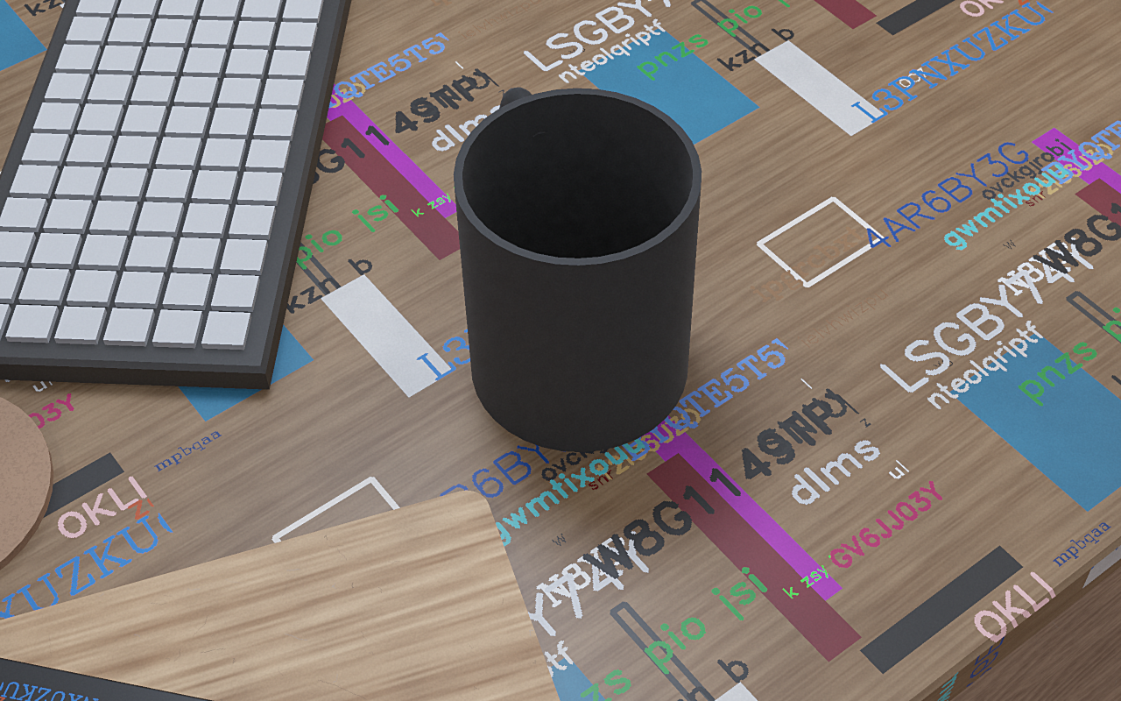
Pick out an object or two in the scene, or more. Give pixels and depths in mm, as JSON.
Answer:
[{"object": "mug", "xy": [586, 316], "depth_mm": 557}]

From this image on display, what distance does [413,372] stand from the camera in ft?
2.110

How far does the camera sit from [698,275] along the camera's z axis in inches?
26.46

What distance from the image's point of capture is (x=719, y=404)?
0.631 m

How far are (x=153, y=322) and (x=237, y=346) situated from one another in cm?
3.8

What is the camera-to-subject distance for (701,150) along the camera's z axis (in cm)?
71.7

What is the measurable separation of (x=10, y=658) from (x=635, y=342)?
0.784ft

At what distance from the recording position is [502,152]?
0.595 meters

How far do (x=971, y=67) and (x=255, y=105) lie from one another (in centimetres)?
32.0

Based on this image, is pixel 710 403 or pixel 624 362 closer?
pixel 624 362

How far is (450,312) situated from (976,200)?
226mm

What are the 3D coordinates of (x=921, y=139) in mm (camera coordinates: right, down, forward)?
(157, -91, 719)

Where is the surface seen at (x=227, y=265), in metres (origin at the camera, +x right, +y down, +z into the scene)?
(-0.132, -0.033, 0.657)

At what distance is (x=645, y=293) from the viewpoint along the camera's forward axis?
558 millimetres

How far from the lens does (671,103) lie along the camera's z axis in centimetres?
73.6

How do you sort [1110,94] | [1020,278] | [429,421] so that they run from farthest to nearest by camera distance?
[1110,94]
[1020,278]
[429,421]

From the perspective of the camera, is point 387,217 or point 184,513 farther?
point 387,217

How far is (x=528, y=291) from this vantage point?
55.2cm
